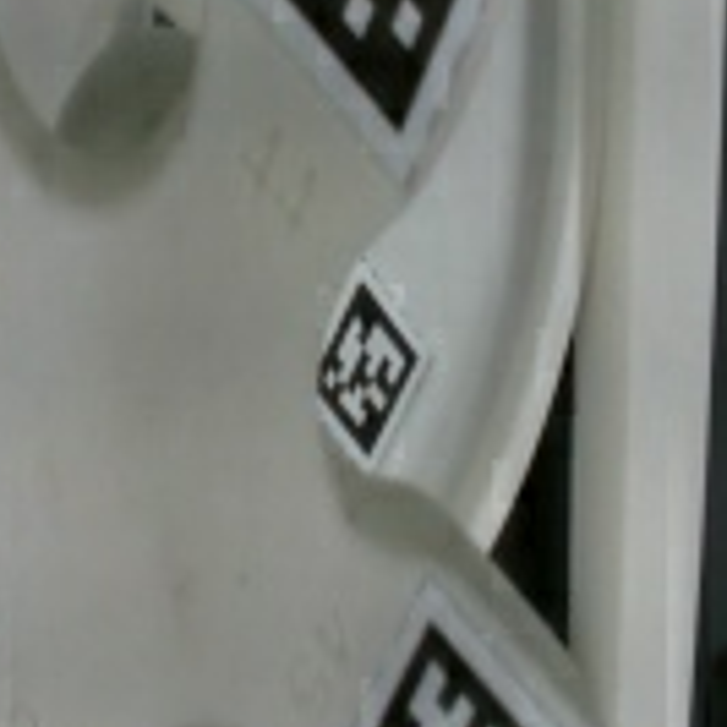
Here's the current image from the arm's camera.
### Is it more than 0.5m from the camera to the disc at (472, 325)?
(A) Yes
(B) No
B

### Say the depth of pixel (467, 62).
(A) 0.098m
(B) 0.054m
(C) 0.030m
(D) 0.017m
A

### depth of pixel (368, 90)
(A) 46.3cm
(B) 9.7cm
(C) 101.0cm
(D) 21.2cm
B

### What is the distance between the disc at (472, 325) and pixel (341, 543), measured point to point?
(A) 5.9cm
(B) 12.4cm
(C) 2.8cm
B

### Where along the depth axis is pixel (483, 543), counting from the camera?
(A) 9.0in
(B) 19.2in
A

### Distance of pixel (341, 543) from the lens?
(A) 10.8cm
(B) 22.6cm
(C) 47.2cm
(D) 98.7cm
A

